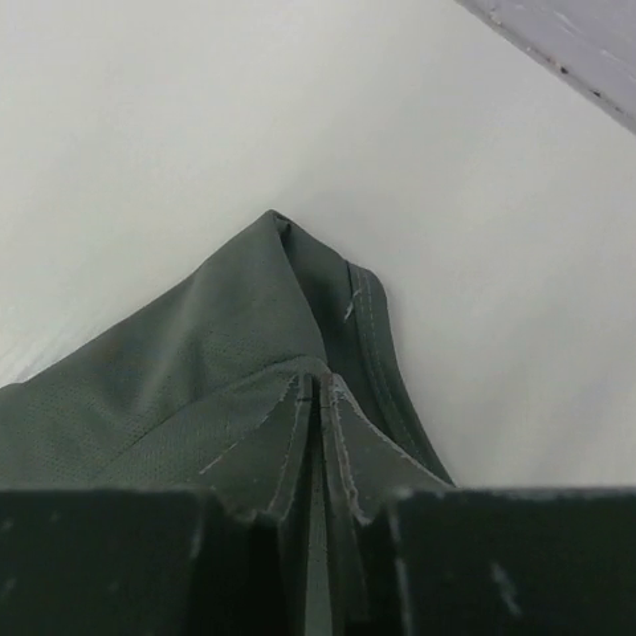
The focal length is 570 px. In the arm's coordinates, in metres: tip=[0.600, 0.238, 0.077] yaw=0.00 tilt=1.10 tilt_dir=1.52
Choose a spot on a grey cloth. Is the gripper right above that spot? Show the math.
Grey cloth: at (147, 403)
Going straight down, the gripper lands at: (300, 402)
Error right in the picture ~ -0.052 m
Error up in the picture ~ -0.001 m
Picture right, in the arm's axes = (cos(yaw), sin(yaw)) = (cos(0.00), sin(0.00)) = (1.000, 0.000)
Picture up, in the arm's axes = (-sin(yaw), cos(yaw)) = (0.000, 1.000)
Move = error right * picture right + error up * picture up = -0.052 * (1.000, 0.000) + (-0.001) * (0.000, 1.000) = (-0.052, -0.001) m
New position = tip + move = (0.600, 0.238) + (-0.052, -0.001) = (0.548, 0.237) m
Length of the move = sqrt((-0.052)**2 + (-0.001)**2) = 0.052 m
Lined up (within 0.02 m)? 0.052 >= 0.02, so no
